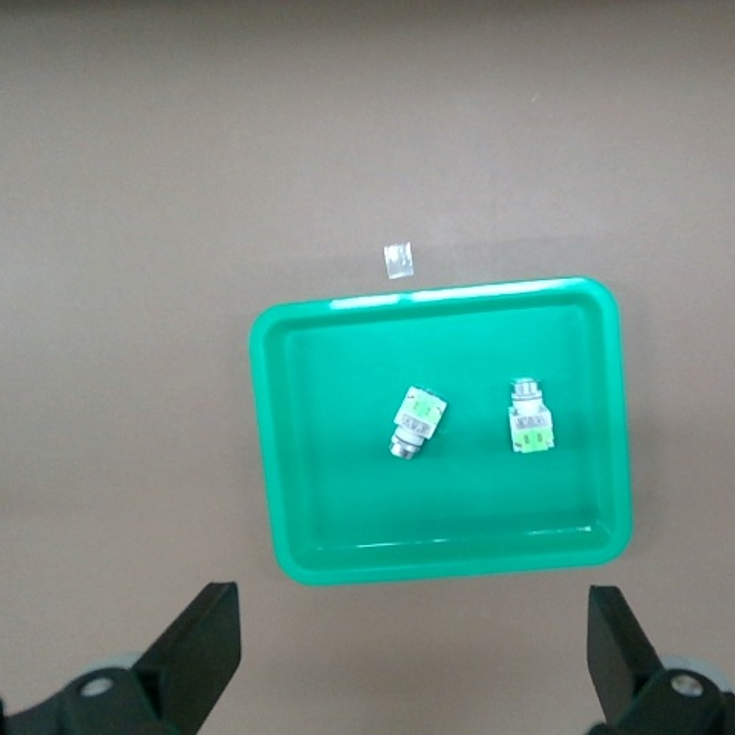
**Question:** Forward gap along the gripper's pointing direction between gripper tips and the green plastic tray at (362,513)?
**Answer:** 41.4 cm.

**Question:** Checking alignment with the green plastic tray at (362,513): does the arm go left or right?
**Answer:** Left.

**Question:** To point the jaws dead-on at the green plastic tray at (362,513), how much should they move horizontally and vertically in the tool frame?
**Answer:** Left by 8.1 cm / down by 11.3 cm.

